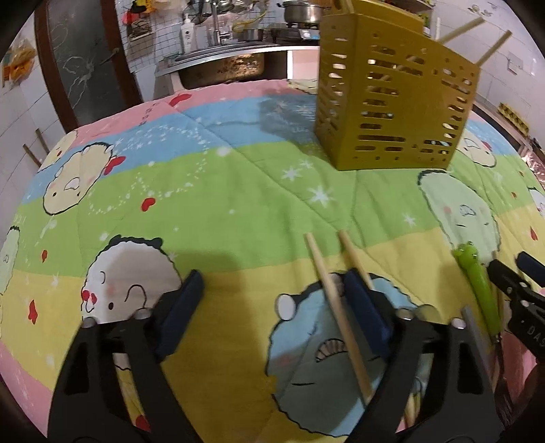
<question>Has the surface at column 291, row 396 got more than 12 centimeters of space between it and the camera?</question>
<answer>nope</answer>
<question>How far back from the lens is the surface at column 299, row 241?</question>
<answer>13.1 centimeters</answer>
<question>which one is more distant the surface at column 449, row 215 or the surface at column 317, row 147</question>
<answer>the surface at column 317, row 147</answer>
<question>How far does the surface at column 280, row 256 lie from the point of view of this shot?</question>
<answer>12.6 centimeters</answer>
